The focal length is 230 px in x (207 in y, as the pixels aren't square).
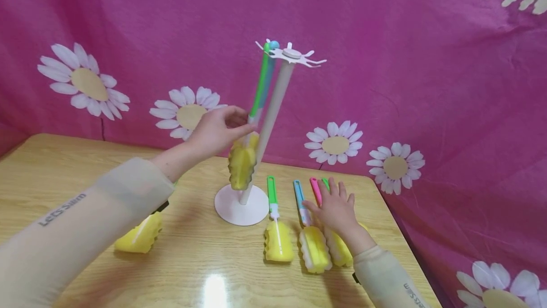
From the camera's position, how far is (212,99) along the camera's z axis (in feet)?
1.768

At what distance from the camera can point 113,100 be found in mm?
505

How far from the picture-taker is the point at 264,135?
40.6cm

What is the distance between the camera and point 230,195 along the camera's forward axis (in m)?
0.571

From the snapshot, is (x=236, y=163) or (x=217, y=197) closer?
(x=236, y=163)

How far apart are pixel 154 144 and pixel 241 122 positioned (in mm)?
360

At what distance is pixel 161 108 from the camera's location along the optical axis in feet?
1.709

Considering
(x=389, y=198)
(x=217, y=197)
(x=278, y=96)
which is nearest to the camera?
(x=278, y=96)

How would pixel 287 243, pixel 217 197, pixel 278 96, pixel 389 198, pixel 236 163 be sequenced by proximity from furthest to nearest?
pixel 389 198, pixel 217 197, pixel 287 243, pixel 236 163, pixel 278 96

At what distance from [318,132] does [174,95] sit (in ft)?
1.231

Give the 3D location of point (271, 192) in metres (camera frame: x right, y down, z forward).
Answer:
(-0.006, 0.118, 0.616)

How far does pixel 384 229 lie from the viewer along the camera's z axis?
0.608m

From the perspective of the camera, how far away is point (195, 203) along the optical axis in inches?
21.05

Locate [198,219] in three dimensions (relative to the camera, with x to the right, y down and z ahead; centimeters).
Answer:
(-16.8, 16.3, 50.8)

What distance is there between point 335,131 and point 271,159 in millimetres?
219

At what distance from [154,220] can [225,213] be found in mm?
151

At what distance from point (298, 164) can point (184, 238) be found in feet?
1.310

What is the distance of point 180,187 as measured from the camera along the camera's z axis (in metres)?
0.558

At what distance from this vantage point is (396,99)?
571mm

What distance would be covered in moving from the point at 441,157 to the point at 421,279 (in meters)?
0.325

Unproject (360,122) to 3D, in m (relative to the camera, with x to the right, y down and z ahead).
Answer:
(0.239, -0.097, 0.620)

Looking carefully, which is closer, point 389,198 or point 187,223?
point 187,223

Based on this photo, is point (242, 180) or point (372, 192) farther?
point (372, 192)
